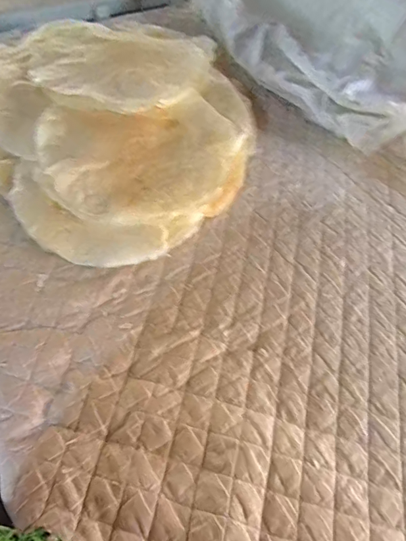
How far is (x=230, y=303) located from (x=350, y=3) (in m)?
0.864

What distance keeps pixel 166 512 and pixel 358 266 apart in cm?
50.3

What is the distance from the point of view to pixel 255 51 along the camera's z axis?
3.404ft

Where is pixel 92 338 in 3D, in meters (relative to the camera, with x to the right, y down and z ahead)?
(-0.168, 0.104, 0.588)

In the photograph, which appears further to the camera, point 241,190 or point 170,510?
point 241,190

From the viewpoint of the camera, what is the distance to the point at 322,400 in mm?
571

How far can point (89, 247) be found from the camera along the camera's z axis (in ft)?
2.203

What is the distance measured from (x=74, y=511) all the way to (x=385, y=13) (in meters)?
1.170

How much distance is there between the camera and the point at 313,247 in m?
0.737

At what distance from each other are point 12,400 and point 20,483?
0.353 ft

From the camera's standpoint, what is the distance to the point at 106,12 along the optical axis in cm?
122.1

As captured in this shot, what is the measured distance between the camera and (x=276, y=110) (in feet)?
3.200

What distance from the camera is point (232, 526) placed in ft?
1.490

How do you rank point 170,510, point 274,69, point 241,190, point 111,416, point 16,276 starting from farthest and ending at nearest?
point 274,69, point 241,190, point 16,276, point 111,416, point 170,510

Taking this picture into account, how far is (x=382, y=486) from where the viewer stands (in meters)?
0.513

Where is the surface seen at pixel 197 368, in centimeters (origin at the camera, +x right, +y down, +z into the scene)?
(-0.9, 14.4, 57.7)

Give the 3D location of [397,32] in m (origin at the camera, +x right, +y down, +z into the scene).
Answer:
(0.429, -0.526, 0.950)

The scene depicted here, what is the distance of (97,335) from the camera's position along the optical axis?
59.2 centimetres

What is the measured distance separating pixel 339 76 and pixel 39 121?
0.640 meters

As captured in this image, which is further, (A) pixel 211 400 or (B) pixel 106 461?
(A) pixel 211 400

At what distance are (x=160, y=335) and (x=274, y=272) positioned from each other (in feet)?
0.760

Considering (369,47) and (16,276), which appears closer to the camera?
(16,276)

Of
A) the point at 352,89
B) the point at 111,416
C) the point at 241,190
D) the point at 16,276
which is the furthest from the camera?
the point at 352,89
